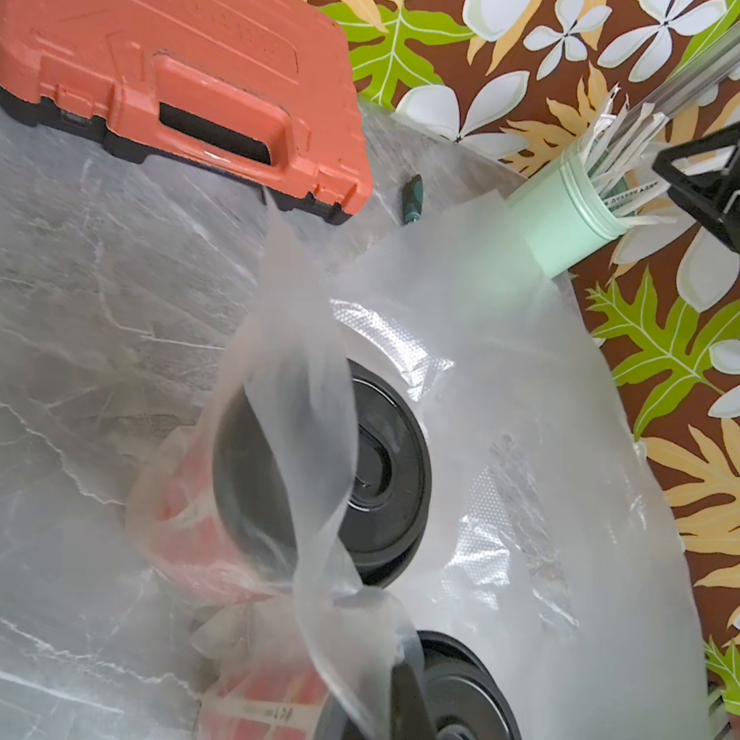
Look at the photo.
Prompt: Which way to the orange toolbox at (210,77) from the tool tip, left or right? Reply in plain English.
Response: Compared with the jaws, the orange toolbox at (210,77) is off to the left.

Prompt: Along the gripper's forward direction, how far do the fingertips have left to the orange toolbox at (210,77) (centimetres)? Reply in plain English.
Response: Along the gripper's pointing direction, the orange toolbox at (210,77) lies ahead of the fingertips by 35.5 cm.

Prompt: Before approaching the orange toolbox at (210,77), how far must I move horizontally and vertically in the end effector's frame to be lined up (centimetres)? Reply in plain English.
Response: To center the orange toolbox at (210,77) on the tool axis, the gripper moves 12.5 cm to the left and 13.5 cm up.

